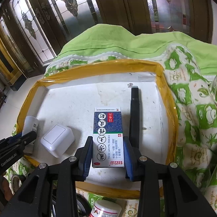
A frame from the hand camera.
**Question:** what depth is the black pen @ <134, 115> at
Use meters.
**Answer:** About 0.145 meters from the camera.

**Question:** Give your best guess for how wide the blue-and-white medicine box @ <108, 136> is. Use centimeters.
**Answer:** About 3.4 centimeters across.

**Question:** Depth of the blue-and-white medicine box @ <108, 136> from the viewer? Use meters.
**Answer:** Estimated at 0.112 meters.

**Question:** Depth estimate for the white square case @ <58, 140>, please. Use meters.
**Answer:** About 0.131 meters.

